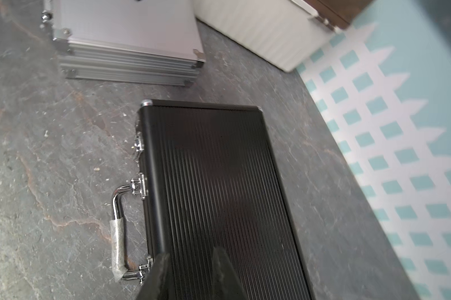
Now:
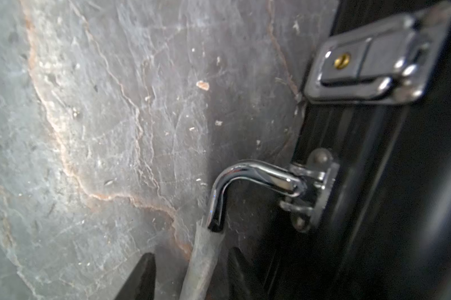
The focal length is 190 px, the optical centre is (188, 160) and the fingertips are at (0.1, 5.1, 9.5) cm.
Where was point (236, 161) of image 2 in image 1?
[120, 191]
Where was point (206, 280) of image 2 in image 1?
[119, 242]
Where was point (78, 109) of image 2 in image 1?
[48, 192]
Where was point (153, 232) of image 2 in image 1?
[90, 234]
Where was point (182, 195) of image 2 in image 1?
[100, 212]
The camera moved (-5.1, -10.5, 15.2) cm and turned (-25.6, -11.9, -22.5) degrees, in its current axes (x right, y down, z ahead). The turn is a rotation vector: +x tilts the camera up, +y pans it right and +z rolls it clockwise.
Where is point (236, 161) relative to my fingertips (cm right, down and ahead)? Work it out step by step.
Match in image 1: (120, 191)
Lens distortion: small, but non-square pixels can throw off triangulation
Depth by eye ≈ 10.5 cm
Right of the camera = (x - centre x) · depth / focal length = (236 - 188) · 10.5 / 190 = 2.7 cm
Down from the camera = (y - centre y) · depth / focal length = (161 - 160) · 10.5 / 190 = 0.1 cm
From the fingertips = (right, down, depth) - fingertips = (2.7, 0.1, 10.5) - (0.1, 5.1, 9.5) = (2.6, -5.0, 1.0) cm
Would closing now pinch that exact spot? no
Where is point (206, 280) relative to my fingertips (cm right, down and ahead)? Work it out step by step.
Match in image 1: (119, 242)
Lens distortion: small
Without the rotation = (119, 242) rotated by (25.6, 11.9, 22.5) degrees = (156, 131)
Shift in y = 131 - 280 = -149 px
Pixels from centre = 131 - 160 = -29 px
Depth = (focal length · move down - pixels from centre · move ahead) / shift = (190 · (-10.5) - (-29) · 15.2) / (-149) = (-1995 - (-440.8)) / (-149) = -1554.2 / (-149) = 10.4 cm
Right of the camera ≈ 1.0 cm
Down from the camera ≈ 6.1 cm
From the fingertips = (right, down, depth) - fingertips = (1.0, 6.1, 10.4) - (0.1, 5.1, 9.5) = (0.9, 1.0, 0.9) cm
Would closing now pinch that exact spot? maybe
